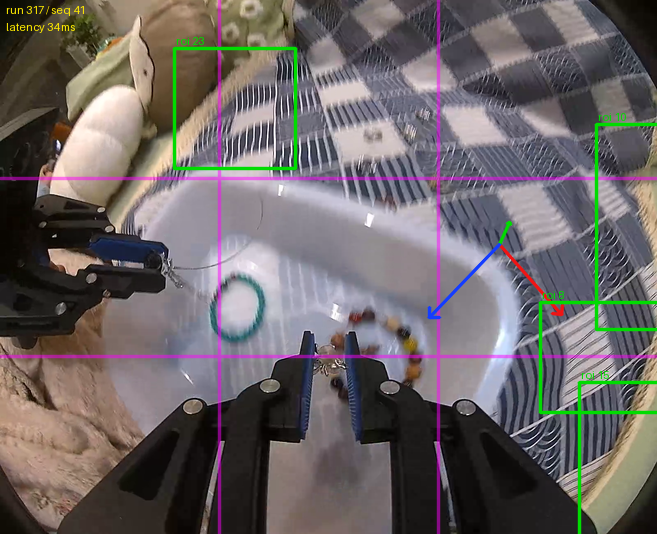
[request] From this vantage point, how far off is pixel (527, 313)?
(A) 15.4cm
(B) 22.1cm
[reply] (A)
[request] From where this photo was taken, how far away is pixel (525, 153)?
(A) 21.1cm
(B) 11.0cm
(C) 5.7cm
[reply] (A)
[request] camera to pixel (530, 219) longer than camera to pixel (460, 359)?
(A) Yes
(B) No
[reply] (A)
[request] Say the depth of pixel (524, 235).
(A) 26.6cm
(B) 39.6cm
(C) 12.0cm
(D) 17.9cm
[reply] (D)
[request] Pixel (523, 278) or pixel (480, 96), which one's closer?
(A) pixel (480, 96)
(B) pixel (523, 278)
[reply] (B)
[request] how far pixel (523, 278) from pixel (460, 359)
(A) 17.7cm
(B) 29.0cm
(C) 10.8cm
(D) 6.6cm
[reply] (C)
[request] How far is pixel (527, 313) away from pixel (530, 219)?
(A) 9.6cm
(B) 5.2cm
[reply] (A)
